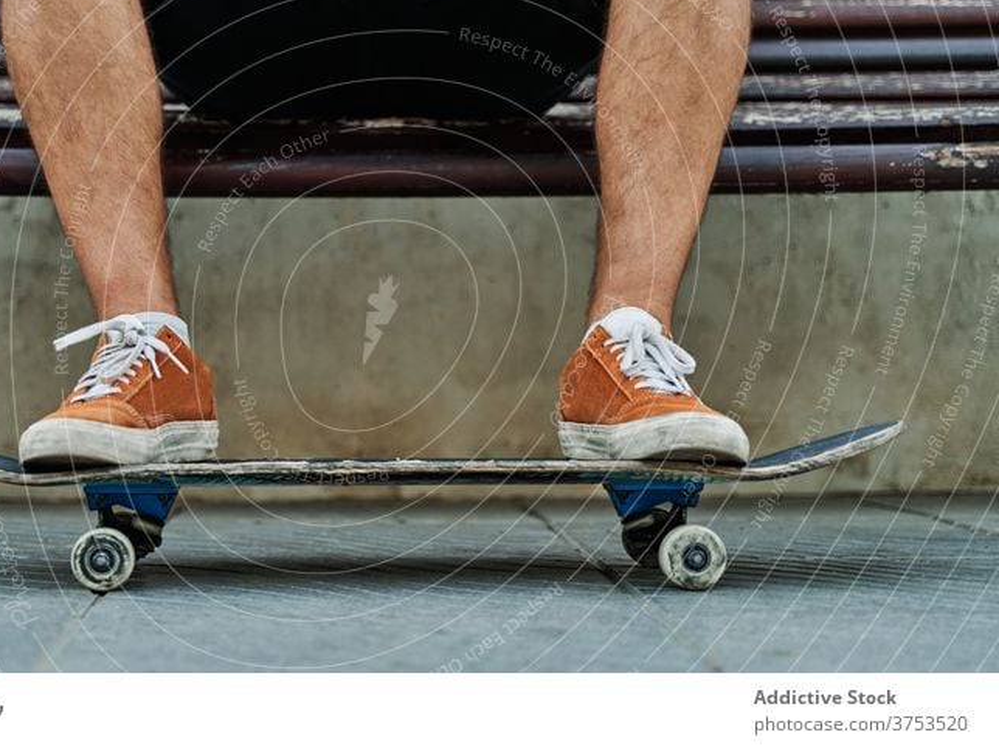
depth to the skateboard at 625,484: 142 centimetres
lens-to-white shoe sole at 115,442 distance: 137 centimetres
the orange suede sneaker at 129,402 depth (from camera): 141 centimetres
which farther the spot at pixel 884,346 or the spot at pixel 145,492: The spot at pixel 884,346
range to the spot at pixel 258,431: 199 centimetres
